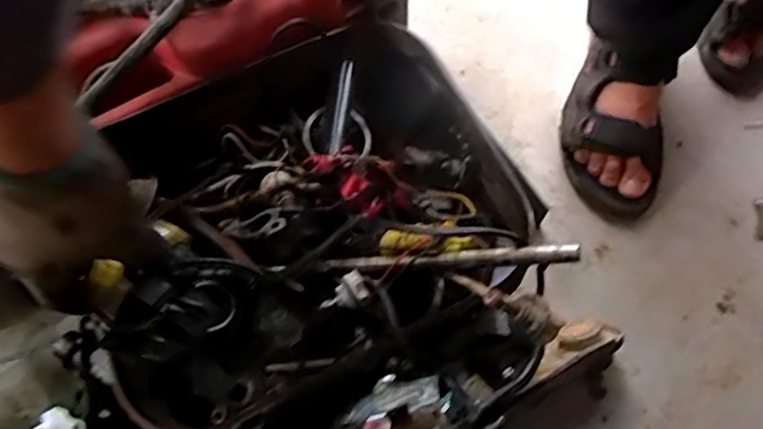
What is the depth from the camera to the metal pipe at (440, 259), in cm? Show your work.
Edge pixels: (325, 266), (581, 253)
Physical size across the line of sight ≈ 22.4 cm
Apparent size = √((581 − 325)² + (266 − 253)²) = 256 px
Focal length ≈ 610 px
Depth = focal length × physical size ÷ apparent size = 610 × 22.4 ÷ 256 = 53.4 cm
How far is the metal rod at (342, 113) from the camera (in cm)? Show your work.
Edge pixels: (345, 59), (335, 155)
Physical size across the line of sight ≈ 9.4 cm
Apparent size = √((345 − 335)² + (155 − 59)²) = 97 px
Depth = focal length × physical size ÷ apparent size = 610 × 9.4 ÷ 97 = 59.1 cm
